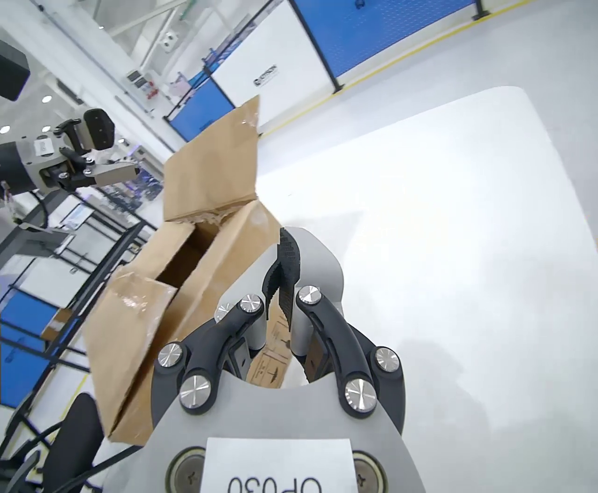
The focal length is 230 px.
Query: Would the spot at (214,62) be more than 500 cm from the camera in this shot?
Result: no
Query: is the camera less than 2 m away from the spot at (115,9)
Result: no
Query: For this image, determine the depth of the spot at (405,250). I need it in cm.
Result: approx. 27.4 cm
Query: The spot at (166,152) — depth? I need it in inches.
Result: approx. 157.3 in
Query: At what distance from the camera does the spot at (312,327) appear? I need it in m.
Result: approx. 0.082 m
